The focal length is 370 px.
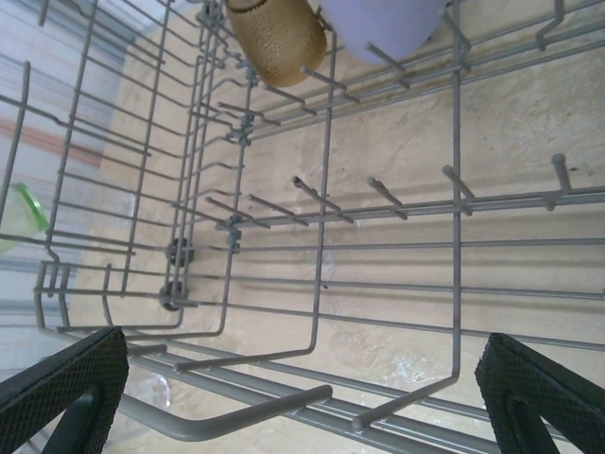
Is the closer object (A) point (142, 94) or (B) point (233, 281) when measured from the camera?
(B) point (233, 281)

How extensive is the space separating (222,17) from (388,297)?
0.44 metres

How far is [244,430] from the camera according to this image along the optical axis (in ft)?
1.18

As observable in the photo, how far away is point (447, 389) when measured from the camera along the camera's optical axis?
25.8 cm

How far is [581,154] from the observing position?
0.24 m

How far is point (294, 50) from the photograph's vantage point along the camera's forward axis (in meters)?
0.31

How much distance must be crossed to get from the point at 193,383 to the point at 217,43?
402mm

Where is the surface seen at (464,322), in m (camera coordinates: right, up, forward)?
(0.116, -0.068, 0.261)

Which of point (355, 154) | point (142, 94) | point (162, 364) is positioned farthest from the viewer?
point (142, 94)

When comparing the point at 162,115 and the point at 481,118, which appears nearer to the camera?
the point at 481,118

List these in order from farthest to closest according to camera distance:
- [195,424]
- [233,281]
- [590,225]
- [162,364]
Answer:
[233,281] → [590,225] → [162,364] → [195,424]

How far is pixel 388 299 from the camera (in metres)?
0.30

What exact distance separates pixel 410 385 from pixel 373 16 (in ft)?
0.86

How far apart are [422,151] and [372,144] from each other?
0.157 ft

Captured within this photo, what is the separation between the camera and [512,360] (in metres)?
0.08

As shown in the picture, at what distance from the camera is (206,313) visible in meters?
0.43

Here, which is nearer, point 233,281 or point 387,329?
point 387,329

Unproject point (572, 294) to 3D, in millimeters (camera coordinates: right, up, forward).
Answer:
(166, -42, 224)

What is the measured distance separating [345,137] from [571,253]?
20.5cm

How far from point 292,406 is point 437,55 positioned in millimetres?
295

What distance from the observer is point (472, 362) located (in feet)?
0.83

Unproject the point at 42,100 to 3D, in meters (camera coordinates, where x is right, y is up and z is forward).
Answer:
(-0.469, 0.225, 0.670)

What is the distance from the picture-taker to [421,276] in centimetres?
28.6
